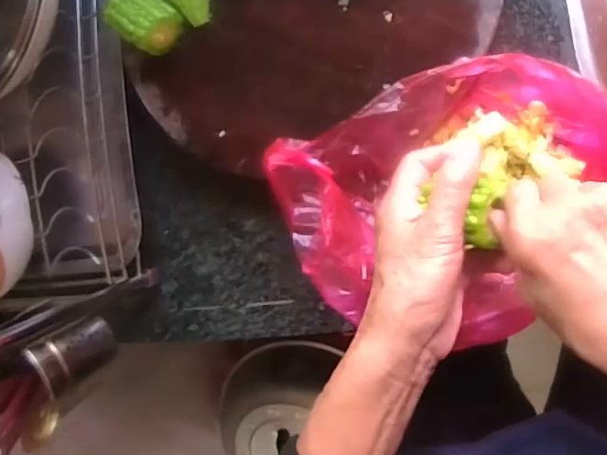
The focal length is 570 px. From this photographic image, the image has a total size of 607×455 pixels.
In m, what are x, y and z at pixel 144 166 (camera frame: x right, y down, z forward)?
(-0.148, -0.055, 0.505)

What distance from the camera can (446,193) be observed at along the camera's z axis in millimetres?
293

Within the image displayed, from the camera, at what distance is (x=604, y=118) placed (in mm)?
320

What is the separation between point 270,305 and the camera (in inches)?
18.91

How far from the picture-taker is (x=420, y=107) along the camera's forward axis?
371 millimetres

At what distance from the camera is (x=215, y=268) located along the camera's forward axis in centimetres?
49.3

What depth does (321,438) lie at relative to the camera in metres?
0.300

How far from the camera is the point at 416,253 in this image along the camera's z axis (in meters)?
0.291

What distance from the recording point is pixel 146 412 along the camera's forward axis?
90.5 centimetres

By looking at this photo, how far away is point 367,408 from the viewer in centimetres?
29.2

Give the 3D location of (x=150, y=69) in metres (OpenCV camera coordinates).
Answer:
(-0.130, -0.127, 0.442)
